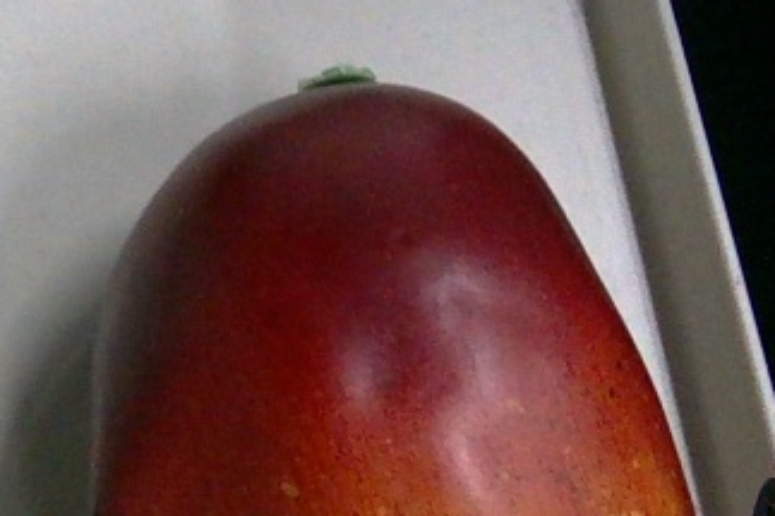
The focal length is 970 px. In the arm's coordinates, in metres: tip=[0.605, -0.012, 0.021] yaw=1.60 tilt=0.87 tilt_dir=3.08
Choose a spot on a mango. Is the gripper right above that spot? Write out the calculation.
Mango: pixel (418, 495)
Going straight down, the gripper lands at: (354, 511)
Error right in the picture ~ 0.000 m
Error up in the picture ~ -0.001 m
Picture right, in the arm's axes = (cos(yaw), sin(yaw)) = (cos(1.60), sin(1.60)) = (-0.029, 1.000)
Picture up, in the arm's axes = (-sin(yaw), cos(yaw)) = (-1.000, -0.029)
Move = error right * picture right + error up * picture up = 0.000 * (-0.029, 1.000) + (-0.001) * (-1.000, -0.029) = (0.001, 0.000) m
Goal = tip + move = (0.605, -0.012) + (0.001, 0.000) = (0.606, -0.012) m
Distance to move = sqrt(0.001**2 + 0.000**2) = 0.001 m
Lined up (within 0.02 m)? 0.001 < 0.02, so yes
